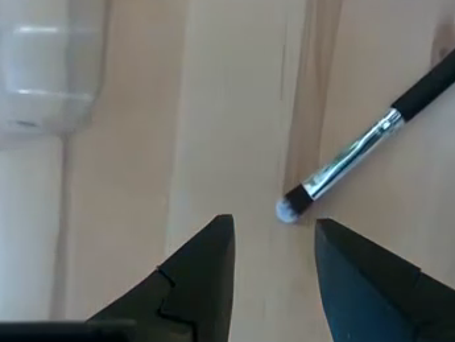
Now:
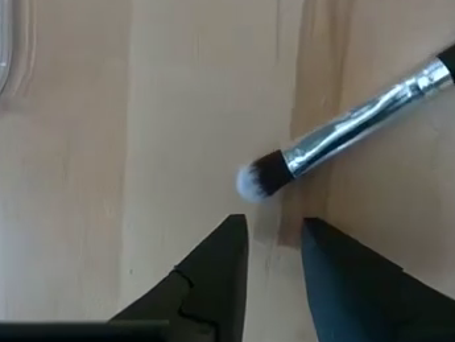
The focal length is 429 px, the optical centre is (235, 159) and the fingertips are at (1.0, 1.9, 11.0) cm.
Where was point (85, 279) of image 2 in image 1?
[137, 265]
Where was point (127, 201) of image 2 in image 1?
[172, 202]
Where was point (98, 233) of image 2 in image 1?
[150, 224]
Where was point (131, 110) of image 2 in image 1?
[179, 132]
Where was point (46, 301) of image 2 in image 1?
[108, 276]
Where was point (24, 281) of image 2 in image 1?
[93, 263]
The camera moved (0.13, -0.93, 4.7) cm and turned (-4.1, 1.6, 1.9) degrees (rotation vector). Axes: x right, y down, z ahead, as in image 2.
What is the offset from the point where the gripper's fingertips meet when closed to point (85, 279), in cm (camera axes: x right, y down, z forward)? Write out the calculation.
In image 1: (137, 265)
Lens distortion: small
Corrected for the turn = (137, 265) rotated by (4.1, -1.6, -1.9) degrees = (129, 237)
Shift in x = 129 - 85 = 44 px
Pixels from centre = 129 - 235 = -106 px
Depth = (focal length * move right - pixels from centre * move ahead) / shift = (429 * 0.13 - (-106) * 4.7) / 44 = (55.77 - (-498.2)) / 44 = 553.97 / 44 = 12.6 cm
Right of the camera = (x - centre x) * depth / focal length = (85 - 235) * 12.6 / 429 = -4.4 cm
Down from the camera = (y - centre y) * depth / focal length = (279 - 159) * 12.6 / 429 = 3.5 cm
From the fingertips = (right, down, depth) - fingertips = (-4.4, 3.5, 12.6) - (1.0, 1.9, 11.0) = (-5.4, 1.6, 1.6) cm
Is that point where the fingertips would close? no
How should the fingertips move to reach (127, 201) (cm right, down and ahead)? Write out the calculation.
In image 1: (172, 202)
Lens distortion: small
Corrected for the turn = (172, 202) rotated by (4.1, -1.6, -1.9) degrees = (161, 174)
Shift in x = 161 - 127 = 34 px
Pixels from centre = 161 - 235 = -74 px
Depth = (focal length * move right - pixels from centre * move ahead) / shift = (429 * 0.13 - (-74) * 4.7) / 34 = (55.77 - (-347.8)) / 34 = 403.57 / 34 = 11.9 cm
Right of the camera = (x - centre x) * depth / focal length = (127 - 235) * 11.9 / 429 = -3.0 cm
Down from the camera = (y - centre y) * depth / focal length = (201 - 159) * 11.9 / 429 = 1.2 cm
From the fingertips = (right, down, depth) - fingertips = (-3.0, 1.2, 11.9) - (1.0, 1.9, 11.0) = (-4.0, -0.7, 0.9) cm
Is that point where the fingertips would close? maybe
